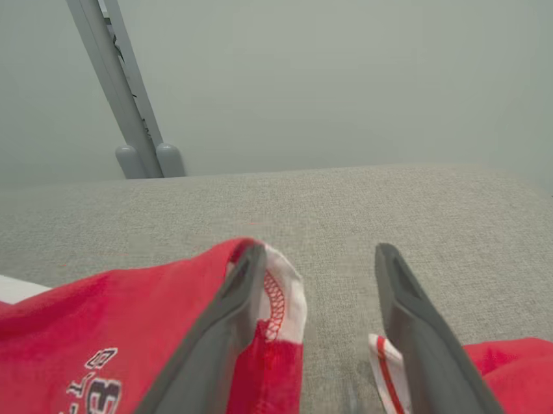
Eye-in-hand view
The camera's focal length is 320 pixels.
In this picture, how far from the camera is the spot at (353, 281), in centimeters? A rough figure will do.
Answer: That's 19 cm.
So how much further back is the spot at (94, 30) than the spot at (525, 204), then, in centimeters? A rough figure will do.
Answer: by 24 cm
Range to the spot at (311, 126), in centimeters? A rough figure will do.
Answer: About 59 cm from the camera.
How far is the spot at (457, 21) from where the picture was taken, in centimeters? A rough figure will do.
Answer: I'd say 47 cm.
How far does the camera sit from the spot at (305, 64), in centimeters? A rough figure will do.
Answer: Somewhere near 52 cm.
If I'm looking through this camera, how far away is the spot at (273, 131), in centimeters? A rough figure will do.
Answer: Around 60 cm.
